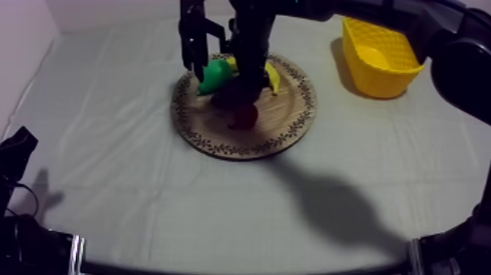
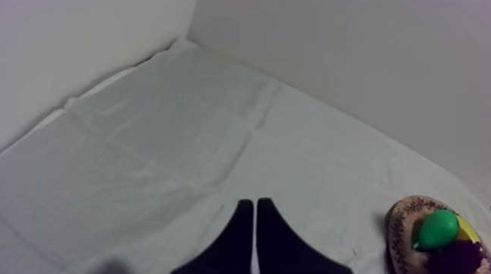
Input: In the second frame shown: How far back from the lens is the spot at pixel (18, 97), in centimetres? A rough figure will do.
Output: 32
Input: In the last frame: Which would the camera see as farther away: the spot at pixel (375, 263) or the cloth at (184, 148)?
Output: cloth at (184, 148)
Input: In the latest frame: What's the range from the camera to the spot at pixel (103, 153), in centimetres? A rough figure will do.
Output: 37
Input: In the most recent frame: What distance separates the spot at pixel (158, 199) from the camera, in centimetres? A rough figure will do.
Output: 34
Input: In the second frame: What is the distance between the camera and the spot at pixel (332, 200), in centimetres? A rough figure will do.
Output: 44
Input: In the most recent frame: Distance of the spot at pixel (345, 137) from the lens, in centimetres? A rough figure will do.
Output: 60
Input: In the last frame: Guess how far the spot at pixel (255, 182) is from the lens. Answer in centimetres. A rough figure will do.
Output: 42
